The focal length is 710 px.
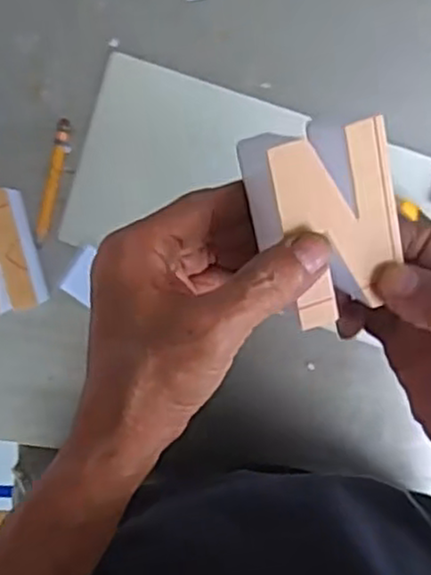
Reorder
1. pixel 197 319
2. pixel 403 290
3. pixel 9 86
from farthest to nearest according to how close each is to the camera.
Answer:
pixel 9 86
pixel 403 290
pixel 197 319

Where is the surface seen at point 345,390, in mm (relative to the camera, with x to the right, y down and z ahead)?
(97, 78, 541)

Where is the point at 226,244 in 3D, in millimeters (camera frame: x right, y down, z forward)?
(5, -20, 350)

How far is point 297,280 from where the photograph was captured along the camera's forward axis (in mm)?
299

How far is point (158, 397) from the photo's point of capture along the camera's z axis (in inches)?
11.40

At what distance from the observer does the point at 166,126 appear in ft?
1.701

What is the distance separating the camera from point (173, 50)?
51.5 cm

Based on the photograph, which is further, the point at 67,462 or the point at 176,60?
the point at 176,60

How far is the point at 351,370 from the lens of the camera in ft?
1.769

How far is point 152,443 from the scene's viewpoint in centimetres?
30.3

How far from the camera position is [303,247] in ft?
0.990

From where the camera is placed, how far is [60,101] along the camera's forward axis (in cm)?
51.0

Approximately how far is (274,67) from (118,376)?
309mm

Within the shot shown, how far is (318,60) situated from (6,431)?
1.152ft

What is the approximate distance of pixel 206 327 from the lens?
28.0cm

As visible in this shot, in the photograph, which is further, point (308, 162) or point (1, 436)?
point (1, 436)

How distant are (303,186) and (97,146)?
0.815 ft

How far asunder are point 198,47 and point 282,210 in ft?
0.831

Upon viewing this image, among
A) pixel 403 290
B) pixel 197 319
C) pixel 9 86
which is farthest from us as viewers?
pixel 9 86

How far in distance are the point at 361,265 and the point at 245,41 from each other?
0.850ft

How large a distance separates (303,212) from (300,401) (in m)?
0.259

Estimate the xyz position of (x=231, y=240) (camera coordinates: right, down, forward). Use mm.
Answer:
(7, -22, 350)

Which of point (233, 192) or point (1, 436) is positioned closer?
point (233, 192)
